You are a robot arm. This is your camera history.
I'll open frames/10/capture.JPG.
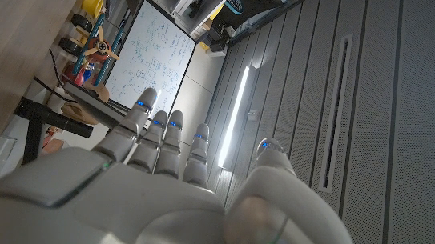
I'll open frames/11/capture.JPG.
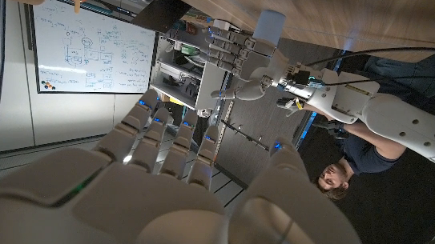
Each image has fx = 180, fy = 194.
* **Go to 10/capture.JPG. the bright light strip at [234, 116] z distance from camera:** 2.10 m.
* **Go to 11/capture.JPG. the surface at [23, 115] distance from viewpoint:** 1.65 m.
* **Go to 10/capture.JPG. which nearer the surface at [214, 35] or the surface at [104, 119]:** The surface at [104, 119].
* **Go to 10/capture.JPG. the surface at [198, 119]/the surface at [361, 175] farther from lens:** The surface at [198, 119].
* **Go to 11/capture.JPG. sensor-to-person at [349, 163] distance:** 1.36 m.
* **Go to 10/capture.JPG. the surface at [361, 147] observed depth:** 1.26 m.
